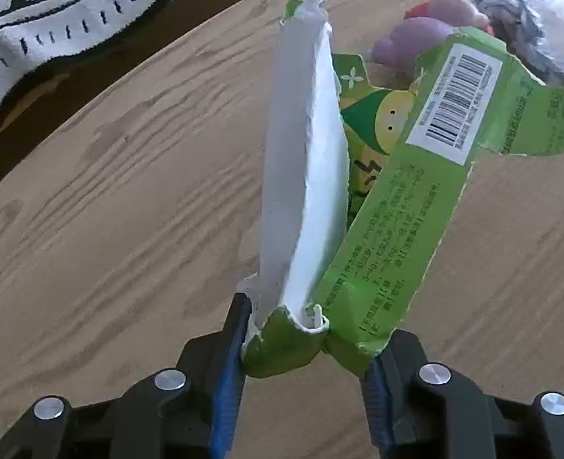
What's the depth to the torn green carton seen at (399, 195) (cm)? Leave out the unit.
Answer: 8.9
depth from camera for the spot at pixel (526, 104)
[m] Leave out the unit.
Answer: 0.096
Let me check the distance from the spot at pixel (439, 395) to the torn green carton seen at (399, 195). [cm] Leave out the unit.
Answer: 4.5
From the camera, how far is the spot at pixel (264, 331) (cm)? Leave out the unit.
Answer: 9.0
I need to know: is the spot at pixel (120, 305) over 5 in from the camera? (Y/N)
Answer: Y
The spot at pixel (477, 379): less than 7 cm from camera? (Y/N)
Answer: N
